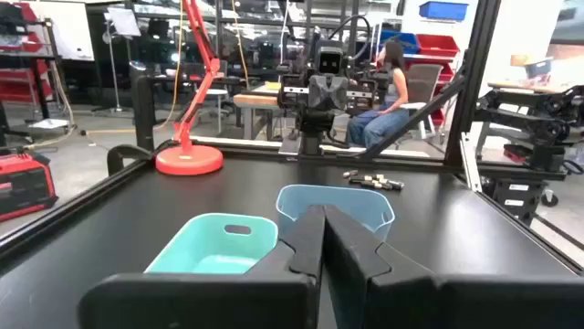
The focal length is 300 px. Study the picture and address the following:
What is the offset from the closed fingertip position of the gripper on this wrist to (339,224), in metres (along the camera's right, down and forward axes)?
(0.003, -0.003, -0.024)

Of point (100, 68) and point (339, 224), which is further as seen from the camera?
point (100, 68)

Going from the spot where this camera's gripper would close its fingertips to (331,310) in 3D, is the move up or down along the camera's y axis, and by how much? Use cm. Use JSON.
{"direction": "down", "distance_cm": 11.2}

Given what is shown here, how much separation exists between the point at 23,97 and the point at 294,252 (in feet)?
16.688

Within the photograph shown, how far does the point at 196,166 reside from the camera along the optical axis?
23.12 inches

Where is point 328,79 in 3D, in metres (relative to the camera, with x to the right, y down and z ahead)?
(0.063, -0.168, 0.564)

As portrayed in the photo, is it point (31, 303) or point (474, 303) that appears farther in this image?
point (31, 303)

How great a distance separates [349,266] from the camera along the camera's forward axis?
0.069 metres

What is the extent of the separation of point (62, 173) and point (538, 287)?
3.374 m

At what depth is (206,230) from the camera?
344 millimetres

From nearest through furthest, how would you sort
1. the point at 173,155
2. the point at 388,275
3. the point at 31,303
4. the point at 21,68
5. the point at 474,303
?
1. the point at 474,303
2. the point at 388,275
3. the point at 31,303
4. the point at 173,155
5. the point at 21,68

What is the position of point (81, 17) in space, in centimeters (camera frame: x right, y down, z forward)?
(-241.9, -169.4, 331.8)

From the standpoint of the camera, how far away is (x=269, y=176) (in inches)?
23.32

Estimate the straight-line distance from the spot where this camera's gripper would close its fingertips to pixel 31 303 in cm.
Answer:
30.8

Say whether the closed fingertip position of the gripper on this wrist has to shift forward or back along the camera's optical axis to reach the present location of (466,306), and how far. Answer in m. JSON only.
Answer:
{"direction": "back", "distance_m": 0.074}

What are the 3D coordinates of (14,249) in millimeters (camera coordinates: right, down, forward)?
(-321, 94, 335)

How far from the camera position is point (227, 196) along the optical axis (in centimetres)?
48.9

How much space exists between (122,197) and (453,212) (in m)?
0.537

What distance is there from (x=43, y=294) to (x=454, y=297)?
1.190 ft

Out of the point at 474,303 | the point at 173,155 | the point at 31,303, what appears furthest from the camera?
the point at 173,155

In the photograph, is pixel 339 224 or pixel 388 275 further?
pixel 339 224

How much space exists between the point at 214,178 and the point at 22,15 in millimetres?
3957

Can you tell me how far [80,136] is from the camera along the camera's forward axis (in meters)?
3.593

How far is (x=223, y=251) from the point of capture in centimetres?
34.6

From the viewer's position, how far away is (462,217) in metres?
0.457

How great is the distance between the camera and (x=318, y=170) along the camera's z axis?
0.645m

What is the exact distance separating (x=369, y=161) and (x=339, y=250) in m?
0.665
